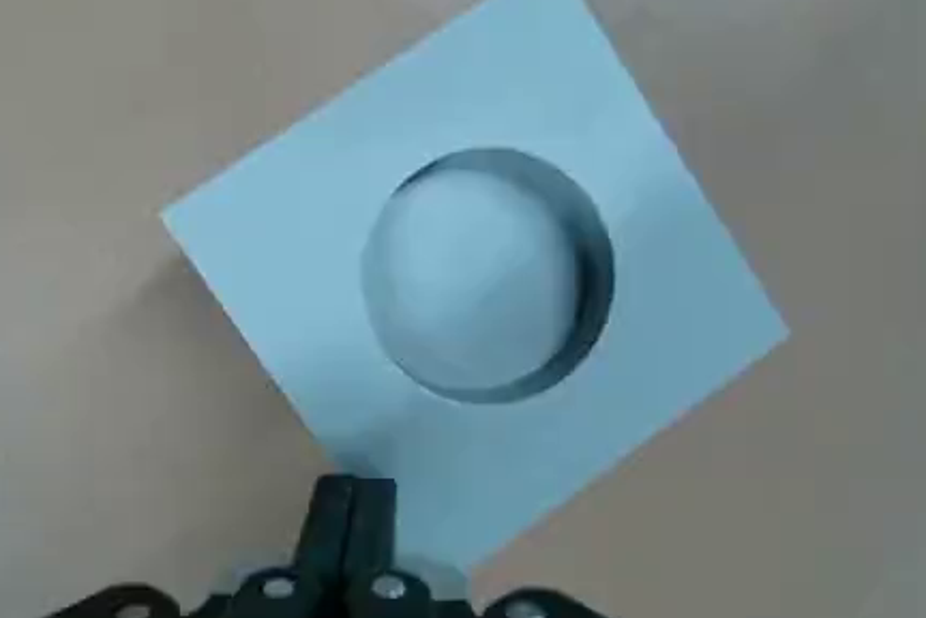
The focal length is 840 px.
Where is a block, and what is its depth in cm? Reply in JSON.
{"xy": [479, 273], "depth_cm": 17.3}
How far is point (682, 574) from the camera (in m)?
0.253
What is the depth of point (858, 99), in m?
0.253
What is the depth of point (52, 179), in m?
0.230
